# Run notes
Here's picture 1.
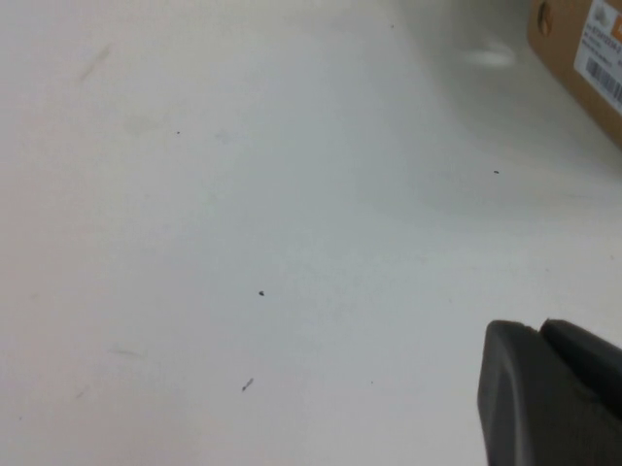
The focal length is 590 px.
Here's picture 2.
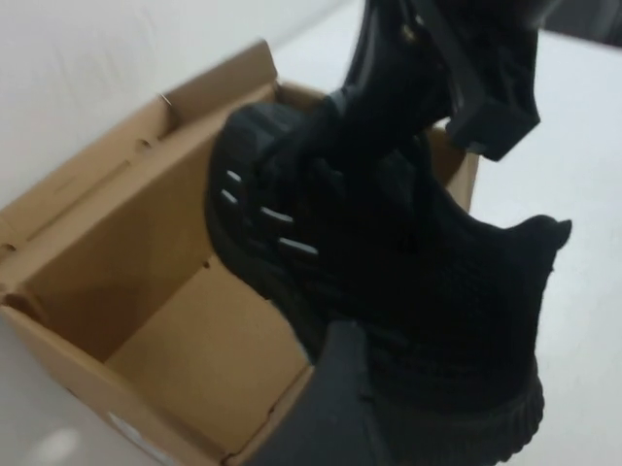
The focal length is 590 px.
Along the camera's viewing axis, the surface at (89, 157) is 70.0 centimeters out.
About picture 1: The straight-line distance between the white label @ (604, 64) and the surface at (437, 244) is 18.1 centimeters.
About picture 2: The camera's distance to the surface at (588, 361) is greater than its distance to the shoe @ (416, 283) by 22.8 centimeters.
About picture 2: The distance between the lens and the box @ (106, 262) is 49.0 centimeters.
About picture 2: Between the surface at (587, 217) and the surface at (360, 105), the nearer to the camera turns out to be the surface at (360, 105).
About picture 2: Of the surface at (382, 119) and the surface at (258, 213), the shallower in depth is the surface at (382, 119).
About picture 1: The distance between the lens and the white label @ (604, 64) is 37.8 centimeters.
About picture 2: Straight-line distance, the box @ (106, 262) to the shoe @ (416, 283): 32.4 centimeters.
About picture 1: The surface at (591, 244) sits 31.2 centimeters from the camera.
